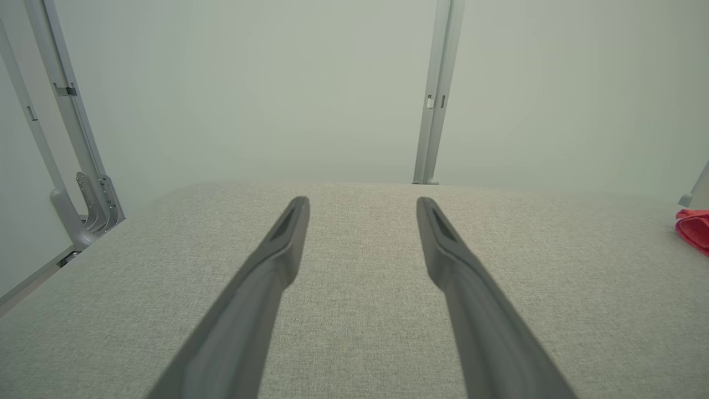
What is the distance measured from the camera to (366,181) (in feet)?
2.865

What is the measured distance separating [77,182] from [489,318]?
1.201 metres

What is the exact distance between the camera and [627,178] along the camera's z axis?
881 mm

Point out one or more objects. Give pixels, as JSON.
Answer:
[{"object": "garment", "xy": [695, 229]}]

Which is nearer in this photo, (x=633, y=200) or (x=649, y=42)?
(x=633, y=200)

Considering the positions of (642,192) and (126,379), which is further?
(642,192)

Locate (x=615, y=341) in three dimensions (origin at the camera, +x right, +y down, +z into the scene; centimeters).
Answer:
(24.1, 14.0, 23.4)

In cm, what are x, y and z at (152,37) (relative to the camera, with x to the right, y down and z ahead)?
(-53.4, -40.4, 68.6)

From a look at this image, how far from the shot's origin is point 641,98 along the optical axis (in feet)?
2.525

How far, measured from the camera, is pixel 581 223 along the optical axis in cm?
40.9

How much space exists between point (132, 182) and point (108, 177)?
81 millimetres

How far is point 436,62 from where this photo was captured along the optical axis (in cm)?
73.0

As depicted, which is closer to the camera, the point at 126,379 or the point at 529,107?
the point at 126,379

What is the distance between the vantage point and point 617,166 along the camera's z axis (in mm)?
864

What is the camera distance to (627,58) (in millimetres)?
726

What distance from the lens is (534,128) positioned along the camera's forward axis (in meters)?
0.813

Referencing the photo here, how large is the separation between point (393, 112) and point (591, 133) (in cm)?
63.0

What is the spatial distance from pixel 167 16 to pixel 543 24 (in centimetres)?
98.5
